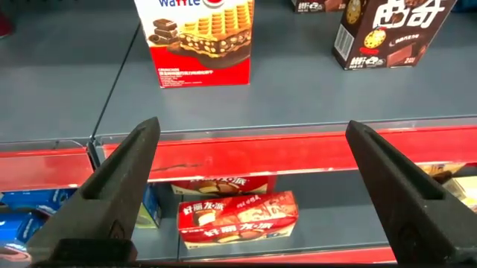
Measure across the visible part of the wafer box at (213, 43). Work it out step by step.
Actual size ≈ 10.0 cm
Endpoints: (147, 43), (250, 43)
Size in pixels = 250 - 147 = 103 px
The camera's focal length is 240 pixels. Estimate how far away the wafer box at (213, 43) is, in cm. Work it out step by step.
Distance from the camera = focal length * actual size / size in pixels = 240 * 10.0 / 103 = 23.3 cm
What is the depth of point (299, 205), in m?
0.619
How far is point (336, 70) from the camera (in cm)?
29.5
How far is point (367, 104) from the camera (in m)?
0.253
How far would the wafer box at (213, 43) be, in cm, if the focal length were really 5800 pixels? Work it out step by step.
Distance from the camera = focal length * actual size / size in pixels = 5800 * 10.0 / 103 = 563.1 cm
